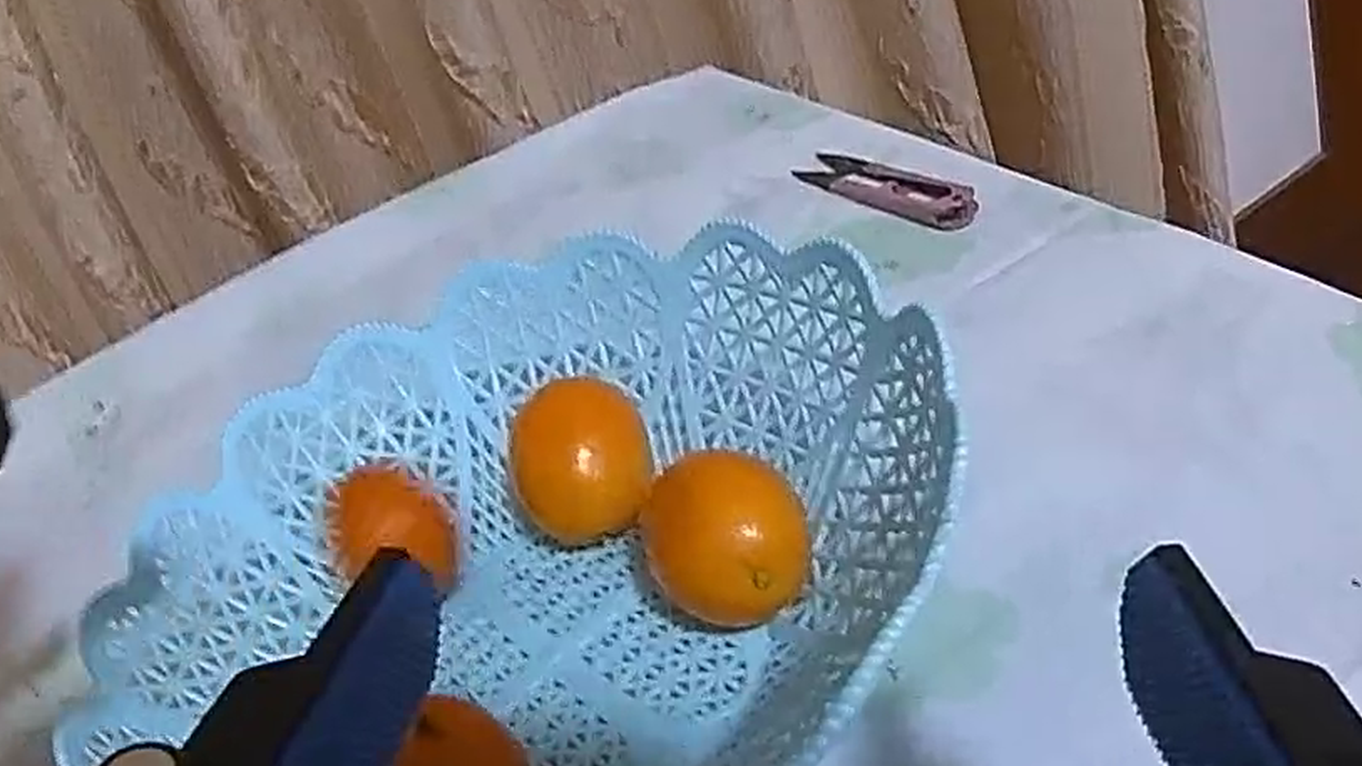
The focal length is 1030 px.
Does the yellow fruit at [720, 520] fit in 8.7 cm of space side to side?
Options: No | Yes
Yes
how far away is the light blue lattice basket at [665, 731] from the camera in this shot
Options: 66 cm | 30 cm | 20 cm | 45 cm
20 cm
Along the viewing direction, how far away is the yellow fruit at [720, 520]?
Options: 10 cm | 21 cm
21 cm
